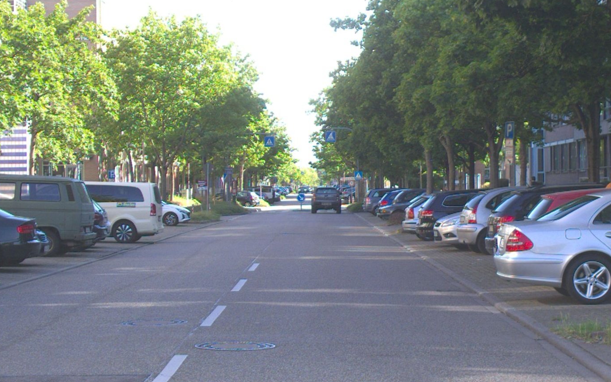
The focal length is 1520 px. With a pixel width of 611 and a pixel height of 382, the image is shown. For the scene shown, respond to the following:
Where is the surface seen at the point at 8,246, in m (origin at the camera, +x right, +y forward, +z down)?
(-5.69, 29.29, 1.06)

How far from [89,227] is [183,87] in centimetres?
4238

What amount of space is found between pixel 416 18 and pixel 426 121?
12.9 ft

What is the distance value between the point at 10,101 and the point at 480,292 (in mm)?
35799

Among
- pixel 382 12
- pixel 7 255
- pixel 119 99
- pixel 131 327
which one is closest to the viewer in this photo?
pixel 131 327

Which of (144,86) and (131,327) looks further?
(144,86)

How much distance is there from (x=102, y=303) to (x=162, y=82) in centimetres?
5374

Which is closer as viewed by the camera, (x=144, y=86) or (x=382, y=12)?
(x=382, y=12)

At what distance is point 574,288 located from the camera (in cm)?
2074

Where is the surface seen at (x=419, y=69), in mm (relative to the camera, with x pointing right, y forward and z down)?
(3829, 51204, -4067)

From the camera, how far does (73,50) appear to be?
69.0m

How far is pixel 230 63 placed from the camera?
73911mm

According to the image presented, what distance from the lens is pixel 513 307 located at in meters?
19.8

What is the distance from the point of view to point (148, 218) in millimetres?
46578

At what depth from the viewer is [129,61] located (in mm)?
75954

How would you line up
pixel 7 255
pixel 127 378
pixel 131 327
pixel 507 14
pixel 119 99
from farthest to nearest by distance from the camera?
pixel 119 99
pixel 507 14
pixel 7 255
pixel 131 327
pixel 127 378

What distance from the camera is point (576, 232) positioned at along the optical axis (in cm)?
1926

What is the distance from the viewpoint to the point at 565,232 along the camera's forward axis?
63.4 feet

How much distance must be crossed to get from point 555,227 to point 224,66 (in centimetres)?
5460

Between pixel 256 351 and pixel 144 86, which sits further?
pixel 144 86

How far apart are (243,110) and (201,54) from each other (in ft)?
15.7

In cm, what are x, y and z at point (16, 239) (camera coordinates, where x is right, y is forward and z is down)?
(-552, 2927, 93)

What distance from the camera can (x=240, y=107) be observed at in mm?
78072
